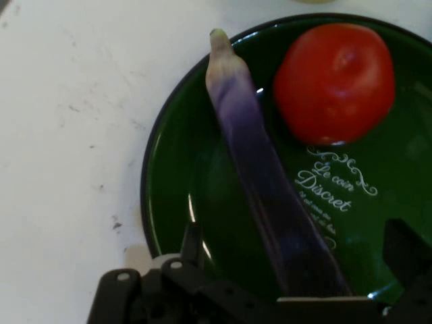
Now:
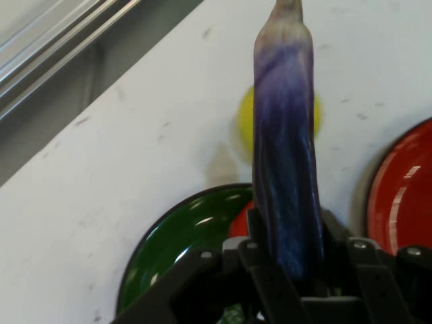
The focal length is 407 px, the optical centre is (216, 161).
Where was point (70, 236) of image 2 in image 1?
[59, 127]
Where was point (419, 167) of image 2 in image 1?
out of view
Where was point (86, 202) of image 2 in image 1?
[71, 79]
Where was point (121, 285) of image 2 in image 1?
[141, 180]
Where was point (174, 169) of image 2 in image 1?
[186, 20]
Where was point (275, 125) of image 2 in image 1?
moved
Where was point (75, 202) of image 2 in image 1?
[57, 81]
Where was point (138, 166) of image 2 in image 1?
[135, 22]
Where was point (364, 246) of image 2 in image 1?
on the gripper
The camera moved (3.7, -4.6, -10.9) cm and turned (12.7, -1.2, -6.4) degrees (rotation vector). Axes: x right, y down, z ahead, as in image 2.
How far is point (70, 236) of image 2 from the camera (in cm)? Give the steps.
Same point in image 1: (59, 127)
Lens distortion: small
Corrected for the turn = (59, 127) rotated by (-12.7, 1.2, 6.4) degrees = (68, 201)
Parallax in y = 201 − 236 = -35 px
Pixels from centre = 201 − 161 = 40 px
Depth = (focal length × move down − pixels from centre × move ahead) ÷ parallax = (407 × (-4.6) − 40 × (-10.9)) ÷ (-35) = (-1872.2 − (-436)) ÷ (-35) = -1436.2 ÷ (-35) = 41.0 cm
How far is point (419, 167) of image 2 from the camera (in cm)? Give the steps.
Same point in image 1: out of view, so can't triangulate
Estimated depth ≈ 40.1 cm
